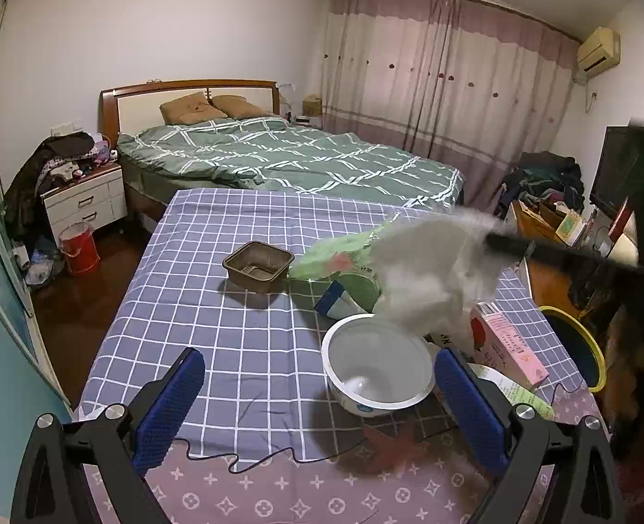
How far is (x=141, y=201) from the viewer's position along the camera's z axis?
1474 millimetres

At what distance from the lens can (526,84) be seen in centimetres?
194.6

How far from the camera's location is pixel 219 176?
45.42 inches

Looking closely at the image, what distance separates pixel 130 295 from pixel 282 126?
2429 millimetres

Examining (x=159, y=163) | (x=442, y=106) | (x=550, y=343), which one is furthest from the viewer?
(x=442, y=106)

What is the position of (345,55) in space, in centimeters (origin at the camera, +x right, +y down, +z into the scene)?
(29.6, -250.1, 279.2)

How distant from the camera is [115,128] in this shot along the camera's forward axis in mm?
1511

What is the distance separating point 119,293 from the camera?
4.074 feet

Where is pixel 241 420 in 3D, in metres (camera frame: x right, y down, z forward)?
(-0.062, 0.123, 0.192)

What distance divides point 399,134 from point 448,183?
5.239 ft

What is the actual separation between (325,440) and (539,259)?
7.96 inches

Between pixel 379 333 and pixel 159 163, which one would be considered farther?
pixel 159 163

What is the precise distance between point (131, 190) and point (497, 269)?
196.1 cm

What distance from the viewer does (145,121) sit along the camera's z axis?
1712 mm

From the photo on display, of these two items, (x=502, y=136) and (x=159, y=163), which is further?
(x=502, y=136)

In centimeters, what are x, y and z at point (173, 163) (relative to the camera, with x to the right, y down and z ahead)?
(-76.6, -51.7, 127.6)

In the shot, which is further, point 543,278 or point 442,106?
point 442,106

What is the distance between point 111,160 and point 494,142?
3.419m

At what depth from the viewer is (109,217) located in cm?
150.8

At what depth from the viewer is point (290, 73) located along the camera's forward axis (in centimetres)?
286.8

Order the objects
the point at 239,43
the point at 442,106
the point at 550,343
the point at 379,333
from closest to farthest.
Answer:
the point at 379,333 → the point at 550,343 → the point at 239,43 → the point at 442,106

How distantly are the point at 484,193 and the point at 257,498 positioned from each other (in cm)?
320.6

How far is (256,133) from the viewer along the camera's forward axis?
192.4cm
